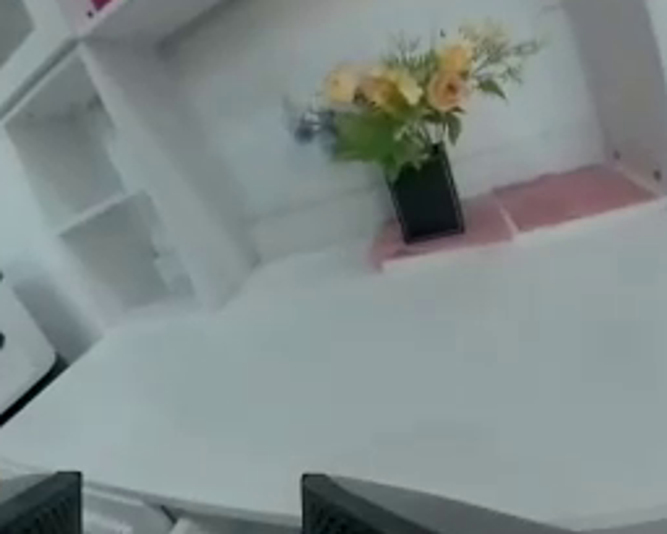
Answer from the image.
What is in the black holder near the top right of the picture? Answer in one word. Flowers
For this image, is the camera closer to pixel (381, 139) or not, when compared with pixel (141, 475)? No.
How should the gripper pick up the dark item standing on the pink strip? Grip the dark base gently by its sides and keep it upright, without squeezing what sticks out of the top.
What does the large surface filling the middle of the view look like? It is a smooth, plain white surface, like a desk or tabletop.
